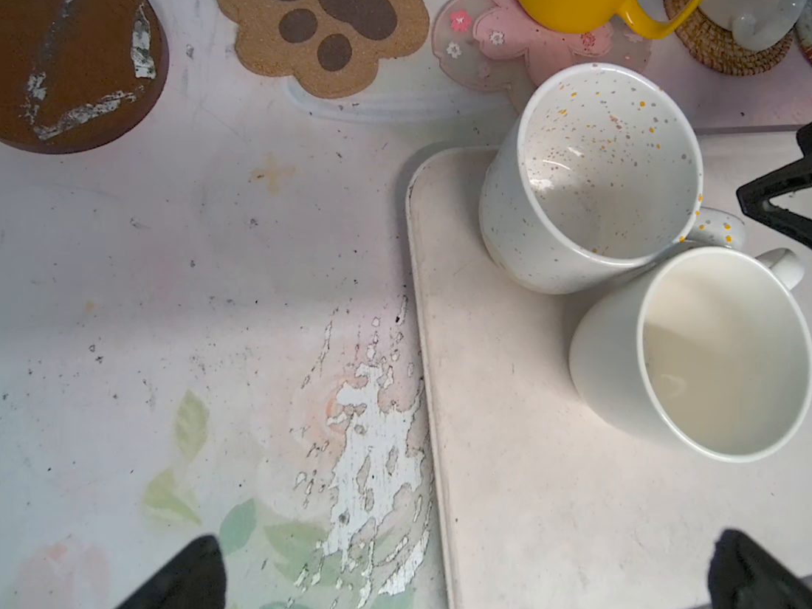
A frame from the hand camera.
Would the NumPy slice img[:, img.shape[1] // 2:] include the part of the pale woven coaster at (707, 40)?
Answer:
Yes.
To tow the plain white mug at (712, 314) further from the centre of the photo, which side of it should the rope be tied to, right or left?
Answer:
Right.
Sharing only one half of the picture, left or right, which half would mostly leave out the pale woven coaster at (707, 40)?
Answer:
Left.
